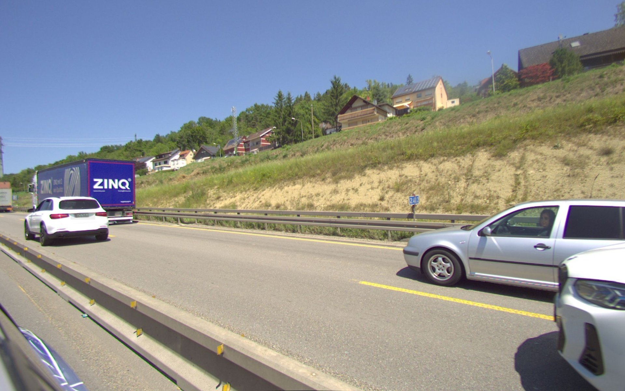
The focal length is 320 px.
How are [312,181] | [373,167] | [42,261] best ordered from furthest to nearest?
[312,181] > [373,167] > [42,261]

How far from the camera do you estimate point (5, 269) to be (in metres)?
7.20

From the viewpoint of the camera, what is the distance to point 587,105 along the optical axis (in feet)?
48.3

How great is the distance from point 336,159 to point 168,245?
13.4m

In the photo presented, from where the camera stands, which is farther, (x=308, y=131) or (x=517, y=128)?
(x=308, y=131)

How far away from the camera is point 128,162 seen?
62.5 feet

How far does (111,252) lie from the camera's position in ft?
30.5

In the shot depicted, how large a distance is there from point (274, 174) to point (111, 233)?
15.0m

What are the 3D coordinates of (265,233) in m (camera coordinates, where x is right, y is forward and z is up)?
(-1.76, 13.61, -1.57)

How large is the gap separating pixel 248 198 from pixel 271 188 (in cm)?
183

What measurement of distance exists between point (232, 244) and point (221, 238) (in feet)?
7.57

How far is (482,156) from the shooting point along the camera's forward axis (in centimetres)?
1539

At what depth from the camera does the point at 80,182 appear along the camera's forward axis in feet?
63.1

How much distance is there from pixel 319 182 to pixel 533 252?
16270 mm

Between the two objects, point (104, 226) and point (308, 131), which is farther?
point (308, 131)

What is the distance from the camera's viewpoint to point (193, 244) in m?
10.8

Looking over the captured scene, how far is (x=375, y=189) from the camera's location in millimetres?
16928

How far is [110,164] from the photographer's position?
18.4 meters

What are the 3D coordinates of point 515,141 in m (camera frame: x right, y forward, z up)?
(9.72, 15.23, 2.40)

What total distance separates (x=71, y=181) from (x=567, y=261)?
24.6 metres

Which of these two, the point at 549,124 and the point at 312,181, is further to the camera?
the point at 312,181

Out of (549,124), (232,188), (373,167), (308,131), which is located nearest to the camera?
(549,124)

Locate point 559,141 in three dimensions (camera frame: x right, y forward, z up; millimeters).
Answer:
(10621, 13682, 2177)
